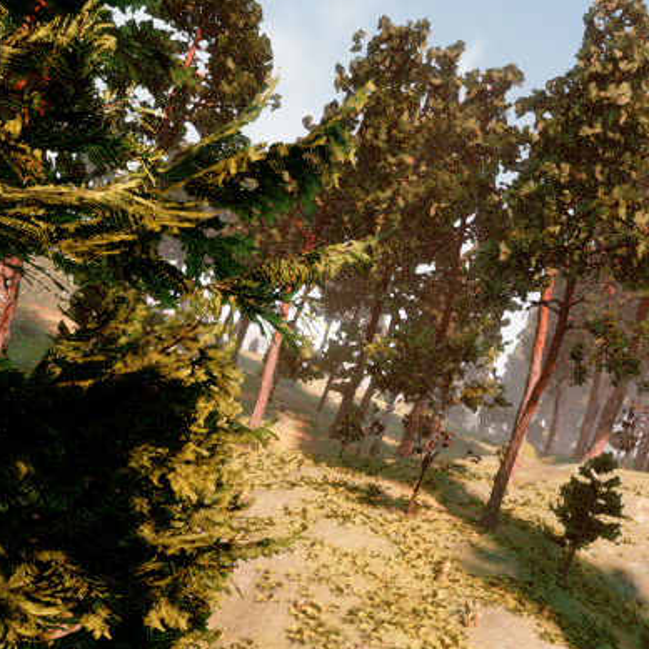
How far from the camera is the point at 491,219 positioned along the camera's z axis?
146 ft

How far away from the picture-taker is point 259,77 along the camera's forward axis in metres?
40.0

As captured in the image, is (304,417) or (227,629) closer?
(227,629)

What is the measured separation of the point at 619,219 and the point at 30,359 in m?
43.8

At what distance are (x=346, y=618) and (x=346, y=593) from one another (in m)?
1.35

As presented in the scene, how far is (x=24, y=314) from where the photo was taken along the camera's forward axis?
6068 cm

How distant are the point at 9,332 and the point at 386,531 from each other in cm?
1520

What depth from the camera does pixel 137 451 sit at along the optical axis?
3.95m

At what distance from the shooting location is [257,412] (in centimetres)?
3475

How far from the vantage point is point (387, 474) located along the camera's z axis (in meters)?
31.5

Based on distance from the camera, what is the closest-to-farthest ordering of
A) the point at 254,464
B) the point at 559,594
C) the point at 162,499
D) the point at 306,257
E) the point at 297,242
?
1. the point at 306,257
2. the point at 162,499
3. the point at 559,594
4. the point at 254,464
5. the point at 297,242

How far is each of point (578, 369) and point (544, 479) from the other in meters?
12.7

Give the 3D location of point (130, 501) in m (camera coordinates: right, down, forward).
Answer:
(-1.50, 1.38, 3.98)

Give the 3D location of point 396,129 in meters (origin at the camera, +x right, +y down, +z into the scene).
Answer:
(4.62, -12.17, 36.47)

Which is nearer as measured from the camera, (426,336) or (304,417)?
(426,336)

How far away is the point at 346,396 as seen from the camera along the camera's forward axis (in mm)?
48754

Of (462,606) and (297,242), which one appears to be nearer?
(462,606)

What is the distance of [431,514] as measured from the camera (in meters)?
23.7

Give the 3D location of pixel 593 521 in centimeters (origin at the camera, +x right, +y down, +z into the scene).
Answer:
(1263, 933, 2390)

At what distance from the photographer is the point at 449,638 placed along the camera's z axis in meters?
14.7

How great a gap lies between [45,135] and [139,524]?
3055 mm

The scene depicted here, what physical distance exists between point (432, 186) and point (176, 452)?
42.7m

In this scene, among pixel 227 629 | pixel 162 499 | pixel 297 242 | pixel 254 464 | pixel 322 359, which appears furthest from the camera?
pixel 322 359
